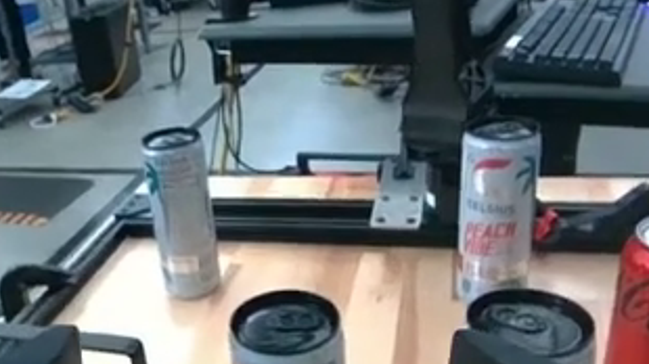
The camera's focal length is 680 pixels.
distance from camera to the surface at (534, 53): 101.3 cm
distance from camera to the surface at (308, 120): 354.4 cm
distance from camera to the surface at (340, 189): 85.1 cm
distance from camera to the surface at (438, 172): 70.7 cm
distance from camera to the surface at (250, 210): 78.2 cm
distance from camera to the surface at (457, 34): 60.5 cm
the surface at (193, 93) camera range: 431.6 cm
